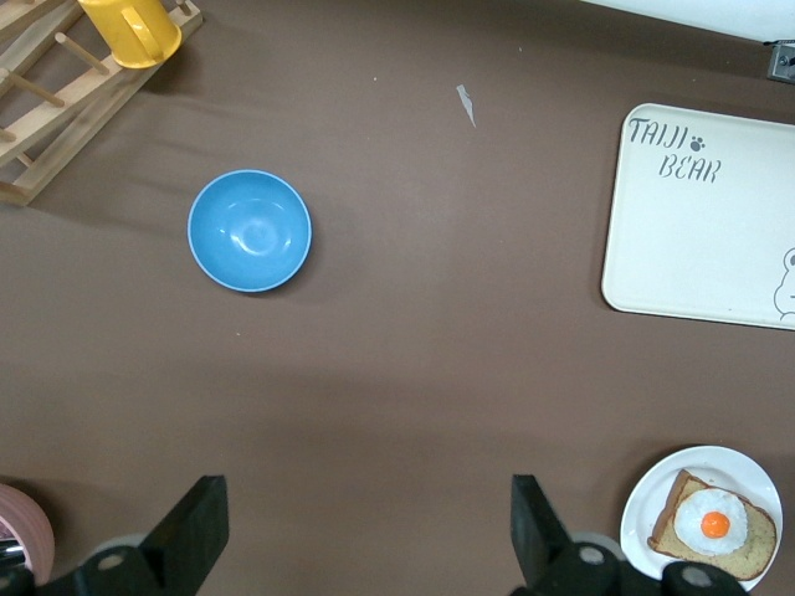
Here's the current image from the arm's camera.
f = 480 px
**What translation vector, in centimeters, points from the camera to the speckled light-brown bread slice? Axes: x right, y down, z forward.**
45.0, 32.7, 61.4

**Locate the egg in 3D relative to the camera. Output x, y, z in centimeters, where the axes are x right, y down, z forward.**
39.6, 27.8, 61.0

